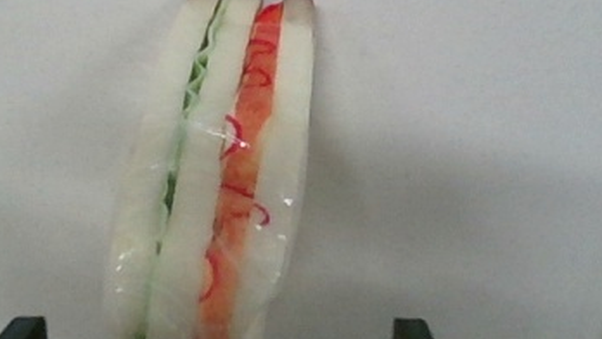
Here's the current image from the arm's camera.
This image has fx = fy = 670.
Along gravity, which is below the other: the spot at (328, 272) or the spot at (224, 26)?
spot at (328, 272)
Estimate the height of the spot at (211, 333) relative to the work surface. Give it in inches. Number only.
3.5
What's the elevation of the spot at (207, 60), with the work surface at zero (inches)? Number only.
1.5
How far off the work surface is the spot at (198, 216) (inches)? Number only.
2.9
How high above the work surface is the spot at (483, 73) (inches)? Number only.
0.0
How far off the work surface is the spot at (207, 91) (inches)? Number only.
1.9
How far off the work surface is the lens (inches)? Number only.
9.8
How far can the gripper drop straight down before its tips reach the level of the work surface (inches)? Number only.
3.7
